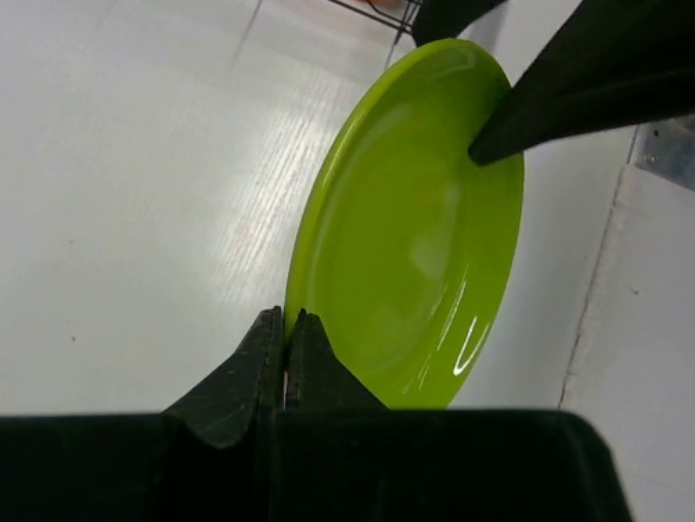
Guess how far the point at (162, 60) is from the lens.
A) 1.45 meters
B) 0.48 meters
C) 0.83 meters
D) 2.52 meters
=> B
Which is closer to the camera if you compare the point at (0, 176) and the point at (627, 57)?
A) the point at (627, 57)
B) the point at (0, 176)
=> A
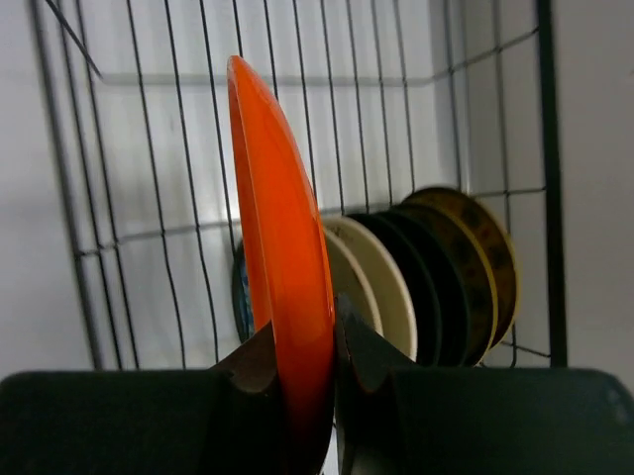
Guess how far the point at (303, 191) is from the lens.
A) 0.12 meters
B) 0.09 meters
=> B
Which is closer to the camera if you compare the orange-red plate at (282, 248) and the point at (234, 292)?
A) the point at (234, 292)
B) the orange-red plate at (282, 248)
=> B
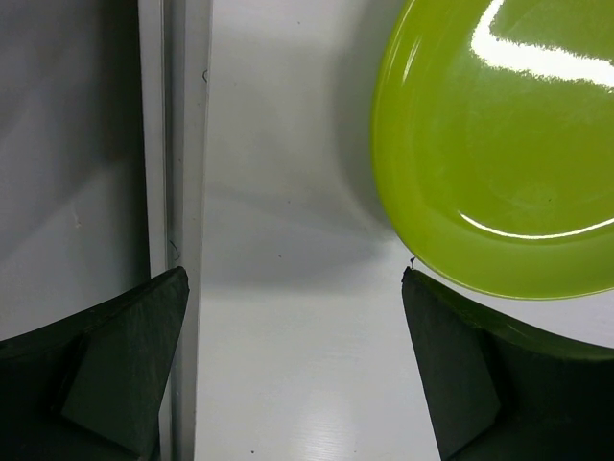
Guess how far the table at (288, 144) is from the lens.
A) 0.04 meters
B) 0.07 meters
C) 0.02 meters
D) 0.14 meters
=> D
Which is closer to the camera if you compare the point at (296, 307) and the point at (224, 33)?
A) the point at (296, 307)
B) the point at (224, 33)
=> B
